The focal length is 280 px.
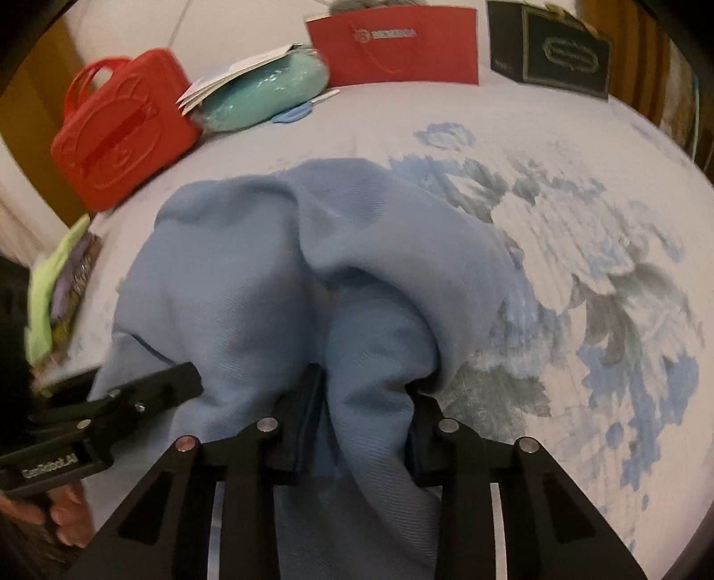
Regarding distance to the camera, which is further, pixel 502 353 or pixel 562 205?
pixel 562 205

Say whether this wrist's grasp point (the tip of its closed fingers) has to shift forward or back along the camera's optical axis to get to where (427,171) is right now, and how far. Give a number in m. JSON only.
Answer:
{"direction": "forward", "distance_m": 0.070}

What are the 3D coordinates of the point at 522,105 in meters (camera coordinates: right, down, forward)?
(0.233, -0.273, 0.255)

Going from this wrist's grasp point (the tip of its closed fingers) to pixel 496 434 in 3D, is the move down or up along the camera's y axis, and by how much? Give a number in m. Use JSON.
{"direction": "down", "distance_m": 0.024}

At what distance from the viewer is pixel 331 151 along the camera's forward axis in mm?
242

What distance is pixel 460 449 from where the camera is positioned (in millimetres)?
63

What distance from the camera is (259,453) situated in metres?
0.061

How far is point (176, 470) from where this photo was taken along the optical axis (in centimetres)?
5.0

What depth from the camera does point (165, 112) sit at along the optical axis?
28.3 cm

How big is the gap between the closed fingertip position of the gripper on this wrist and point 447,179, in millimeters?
161

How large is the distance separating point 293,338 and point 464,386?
8.0cm

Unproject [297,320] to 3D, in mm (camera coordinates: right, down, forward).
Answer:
(-22, 7, 102)

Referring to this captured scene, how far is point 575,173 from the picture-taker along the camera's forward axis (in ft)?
0.576

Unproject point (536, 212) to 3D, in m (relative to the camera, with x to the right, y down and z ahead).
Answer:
(0.132, -0.065, 0.160)

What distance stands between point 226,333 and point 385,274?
2.38 inches

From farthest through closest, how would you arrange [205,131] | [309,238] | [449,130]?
[205,131] > [449,130] > [309,238]

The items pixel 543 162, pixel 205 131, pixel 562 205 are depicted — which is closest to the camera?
pixel 562 205

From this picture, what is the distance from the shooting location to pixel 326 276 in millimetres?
97

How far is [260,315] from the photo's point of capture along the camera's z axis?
9.6 cm

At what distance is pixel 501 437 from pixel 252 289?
0.123 metres

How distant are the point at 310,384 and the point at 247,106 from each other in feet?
1.353

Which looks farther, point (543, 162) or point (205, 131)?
point (205, 131)

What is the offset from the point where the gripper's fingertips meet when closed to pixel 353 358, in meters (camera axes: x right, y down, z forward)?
(-0.002, -0.018, -0.042)

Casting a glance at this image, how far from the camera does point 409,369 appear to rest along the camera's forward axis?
0.269 feet

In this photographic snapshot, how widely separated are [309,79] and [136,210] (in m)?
0.330

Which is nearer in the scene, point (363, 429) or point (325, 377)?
point (363, 429)

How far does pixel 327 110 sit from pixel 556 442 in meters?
0.417
